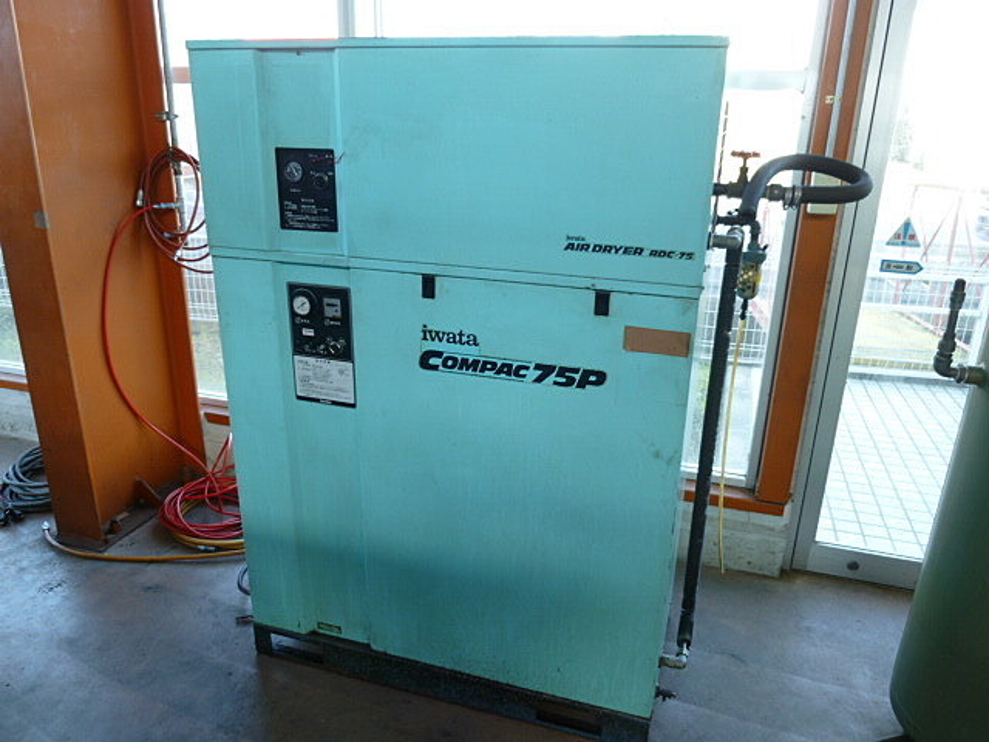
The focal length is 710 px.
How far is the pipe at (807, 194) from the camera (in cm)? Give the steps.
Edge pixels: (740, 198), (872, 179)
True span ~ 29.8 cm
Span in pixels = sqrt((872 - 740)**2 + (198 - 179)**2) = 133 px
Distance from the camera = focal length * true span / span in pixels = 710 * 29.8 / 133 = 159.1 cm
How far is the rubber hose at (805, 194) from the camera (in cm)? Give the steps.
Edge pixels: (740, 203), (872, 180)
True span ~ 30.1 cm
Span in pixels = sqrt((872 - 740)**2 + (203 - 180)**2) = 134 px
Distance from the camera = focal length * true span / span in pixels = 710 * 30.1 / 134 = 159.5 cm
